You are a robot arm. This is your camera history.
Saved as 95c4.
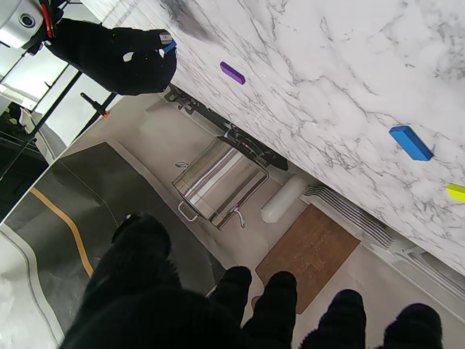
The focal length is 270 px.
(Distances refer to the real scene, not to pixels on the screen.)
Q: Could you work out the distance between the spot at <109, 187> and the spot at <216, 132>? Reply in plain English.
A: Best guess: 0.439 m.
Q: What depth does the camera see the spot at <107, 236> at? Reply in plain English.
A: 0.918 m.
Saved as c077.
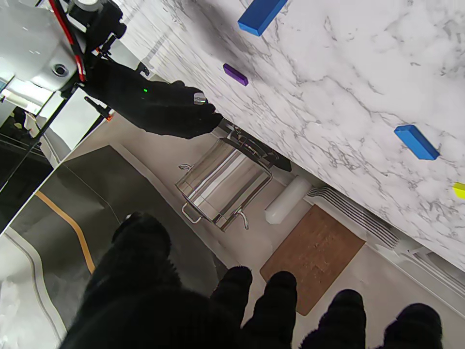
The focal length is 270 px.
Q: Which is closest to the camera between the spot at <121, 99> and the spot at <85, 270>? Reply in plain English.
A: The spot at <121, 99> is closest.
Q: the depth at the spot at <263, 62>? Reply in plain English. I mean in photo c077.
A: Its depth is about 0.331 m.
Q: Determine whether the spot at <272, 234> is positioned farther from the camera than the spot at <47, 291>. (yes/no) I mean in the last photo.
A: no
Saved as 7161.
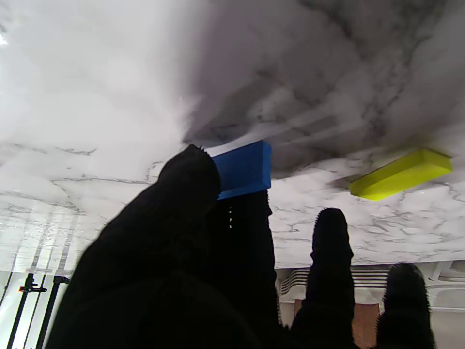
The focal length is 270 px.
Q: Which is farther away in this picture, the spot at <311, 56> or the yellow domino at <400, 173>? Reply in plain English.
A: The yellow domino at <400, 173>, I'd say.
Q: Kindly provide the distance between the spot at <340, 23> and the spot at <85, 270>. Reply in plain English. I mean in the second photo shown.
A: That's roughly 1.004 m.
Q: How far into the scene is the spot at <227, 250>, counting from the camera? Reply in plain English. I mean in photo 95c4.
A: I'd estimate 0.752 m.
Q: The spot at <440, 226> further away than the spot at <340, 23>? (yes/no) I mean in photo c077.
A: yes
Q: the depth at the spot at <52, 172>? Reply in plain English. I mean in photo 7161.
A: Around 0.153 m.
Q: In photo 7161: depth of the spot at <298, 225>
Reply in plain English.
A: Estimated at 0.231 m.
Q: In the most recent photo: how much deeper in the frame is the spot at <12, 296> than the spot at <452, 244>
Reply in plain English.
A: Depth difference is 3.724 m.
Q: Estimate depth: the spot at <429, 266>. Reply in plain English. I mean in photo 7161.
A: The camera is 0.413 m from the spot at <429, 266>.
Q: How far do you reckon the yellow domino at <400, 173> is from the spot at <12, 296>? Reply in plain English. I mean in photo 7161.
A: My estimate is 5.356 m.
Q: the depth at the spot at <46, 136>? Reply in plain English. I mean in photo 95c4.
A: 3.144 m.
